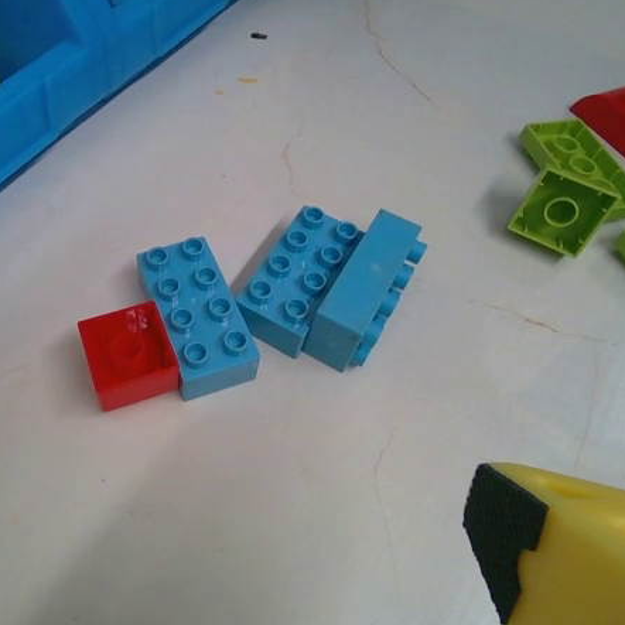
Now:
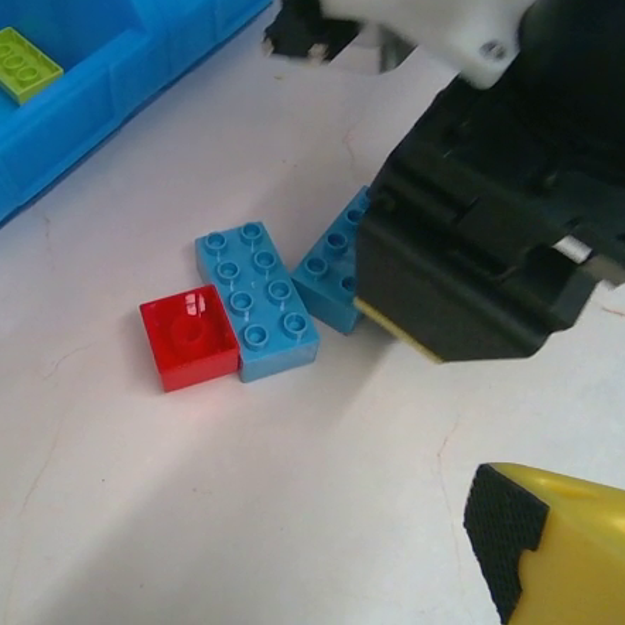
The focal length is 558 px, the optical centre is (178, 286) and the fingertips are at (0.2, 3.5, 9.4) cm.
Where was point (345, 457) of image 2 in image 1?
[285, 474]
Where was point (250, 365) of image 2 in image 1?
[191, 383]
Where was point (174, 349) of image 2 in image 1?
[113, 367]
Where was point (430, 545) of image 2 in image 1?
[368, 560]
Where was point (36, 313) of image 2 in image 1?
out of view
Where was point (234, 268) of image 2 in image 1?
[175, 284]
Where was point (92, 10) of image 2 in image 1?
[28, 21]
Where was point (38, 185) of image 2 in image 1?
out of view
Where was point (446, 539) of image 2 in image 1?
[383, 553]
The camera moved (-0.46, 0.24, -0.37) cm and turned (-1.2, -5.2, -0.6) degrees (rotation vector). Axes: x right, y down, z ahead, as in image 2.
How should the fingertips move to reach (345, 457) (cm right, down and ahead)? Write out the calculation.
In image 1: (285, 474)
Lens distortion: small
With the camera's turn undone = (285, 474) rotated by (1.2, 5.2, 0.6) degrees = (336, 466)
Parallax in x = 336 - 345 = -9 px, too small to triangulate
Depth by eye ~ 20.6 cm
Right of the camera = (x - centre x) * depth / focal length = (345 - 178) * 20.6 / 558 = 6.2 cm
Down from the camera = (y - centre y) * depth / focal length = (457 - 286) * 20.6 / 558 = 6.3 cm
Offset = (right, down, depth) - fingertips = (6.2, 6.3, 20.6) - (0.2, 3.5, 9.4) = (6.0, 2.8, 11.2) cm
Would the fingertips close on that exact spot? no
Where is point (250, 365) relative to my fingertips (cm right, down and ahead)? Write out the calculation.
In image 1: (191, 383)
Lens distortion: small, but the point shifts too little to triangulate reliably
Depth by eye ~ 21.3 cm
Right of the camera = (x - centre x) * depth / focal length = (250 - 178) * 21.3 / 558 = 2.7 cm
Down from the camera = (y - centre y) * depth / focal length = (365 - 286) * 21.3 / 558 = 3.0 cm
Offset = (right, down, depth) - fingertips = (2.7, 3.0, 21.3) - (0.2, 3.5, 9.4) = (2.5, -0.5, 11.9) cm
Would the fingertips close on that exact spot? no
